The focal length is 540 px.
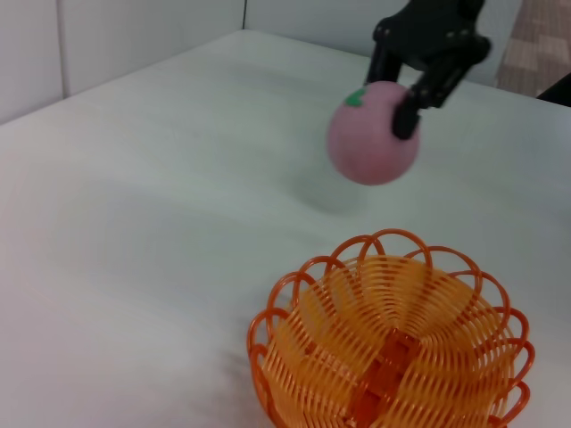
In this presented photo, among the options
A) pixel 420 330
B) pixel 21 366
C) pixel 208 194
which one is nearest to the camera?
pixel 21 366

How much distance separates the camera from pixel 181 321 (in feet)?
1.003

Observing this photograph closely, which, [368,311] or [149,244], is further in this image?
[149,244]

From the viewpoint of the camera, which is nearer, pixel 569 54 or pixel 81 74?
pixel 81 74

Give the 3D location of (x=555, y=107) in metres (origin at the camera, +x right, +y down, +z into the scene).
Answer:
(0.352, -0.140, 0.701)

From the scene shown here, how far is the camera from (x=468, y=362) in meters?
0.288

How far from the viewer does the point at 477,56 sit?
336 millimetres

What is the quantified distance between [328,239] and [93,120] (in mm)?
257

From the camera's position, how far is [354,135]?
357 mm

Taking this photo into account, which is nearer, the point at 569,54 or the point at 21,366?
the point at 21,366

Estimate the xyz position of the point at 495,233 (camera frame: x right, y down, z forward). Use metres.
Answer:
(0.168, 0.013, 0.427)

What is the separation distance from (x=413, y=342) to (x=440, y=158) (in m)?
0.270

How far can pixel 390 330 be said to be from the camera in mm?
310

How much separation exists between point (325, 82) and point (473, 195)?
271 mm

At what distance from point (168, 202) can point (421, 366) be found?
215 mm

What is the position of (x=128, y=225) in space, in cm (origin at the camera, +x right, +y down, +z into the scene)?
(-10.4, 0.6, 37.6)

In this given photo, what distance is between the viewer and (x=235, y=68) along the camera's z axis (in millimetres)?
675

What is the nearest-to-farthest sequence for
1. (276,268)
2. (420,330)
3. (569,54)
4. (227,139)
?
(420,330), (276,268), (227,139), (569,54)

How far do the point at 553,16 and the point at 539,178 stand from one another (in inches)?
138.99

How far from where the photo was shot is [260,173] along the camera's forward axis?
1.510ft

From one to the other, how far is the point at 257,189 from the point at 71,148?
0.159 meters

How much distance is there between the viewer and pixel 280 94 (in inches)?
24.44

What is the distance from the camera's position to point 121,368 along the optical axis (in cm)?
27.4
